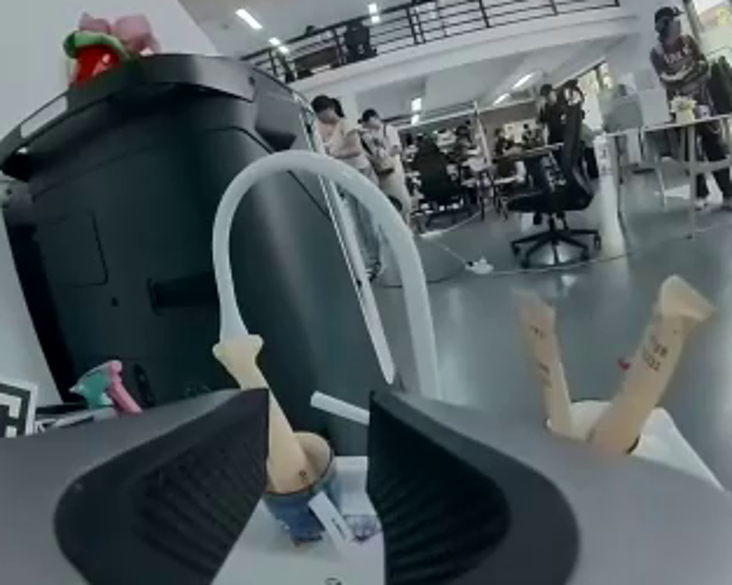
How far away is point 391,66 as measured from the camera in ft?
14.051

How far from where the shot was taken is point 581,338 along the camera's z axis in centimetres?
152.2

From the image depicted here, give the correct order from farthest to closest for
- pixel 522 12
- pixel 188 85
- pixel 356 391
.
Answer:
pixel 522 12 → pixel 356 391 → pixel 188 85

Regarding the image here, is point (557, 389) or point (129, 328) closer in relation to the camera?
point (557, 389)

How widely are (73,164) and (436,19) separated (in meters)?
5.556

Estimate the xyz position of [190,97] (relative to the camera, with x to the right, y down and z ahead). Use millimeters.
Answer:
(-242, -266, 404)

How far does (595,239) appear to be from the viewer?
2269mm

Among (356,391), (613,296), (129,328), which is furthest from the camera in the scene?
(613,296)

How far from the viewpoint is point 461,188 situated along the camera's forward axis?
437.5 centimetres

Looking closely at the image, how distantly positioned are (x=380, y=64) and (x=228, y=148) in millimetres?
4815

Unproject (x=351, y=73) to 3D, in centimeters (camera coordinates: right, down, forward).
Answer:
(-14.1, -299.3, 428.5)

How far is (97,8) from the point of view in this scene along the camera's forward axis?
1.275 metres

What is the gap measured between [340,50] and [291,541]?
573.9cm

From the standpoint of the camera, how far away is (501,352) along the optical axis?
5.400ft

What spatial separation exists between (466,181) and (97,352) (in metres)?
4.494

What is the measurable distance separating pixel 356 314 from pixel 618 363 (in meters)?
1.175

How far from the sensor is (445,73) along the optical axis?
4604 mm

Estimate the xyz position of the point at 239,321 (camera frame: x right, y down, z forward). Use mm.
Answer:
(-129, 33, 353)

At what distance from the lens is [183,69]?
0.374 meters

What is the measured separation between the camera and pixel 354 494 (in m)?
0.350

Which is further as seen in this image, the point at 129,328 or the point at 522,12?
the point at 522,12

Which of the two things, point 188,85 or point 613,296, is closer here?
point 188,85

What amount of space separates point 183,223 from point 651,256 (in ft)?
8.459
